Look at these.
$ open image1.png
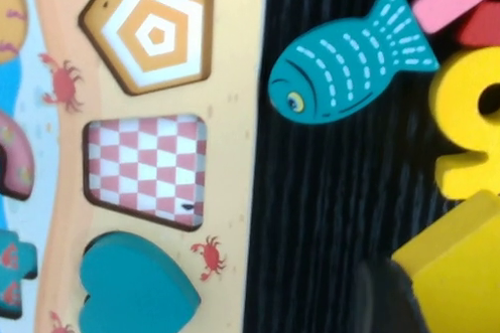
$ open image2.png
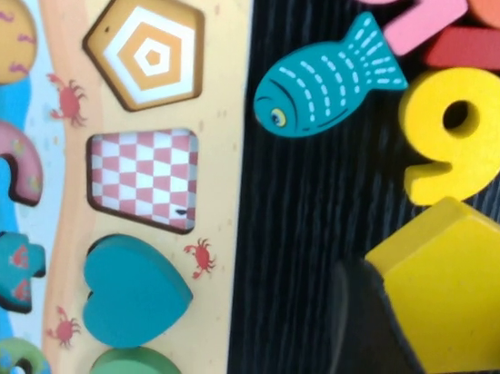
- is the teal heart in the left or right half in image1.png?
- Left
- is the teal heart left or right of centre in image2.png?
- Left
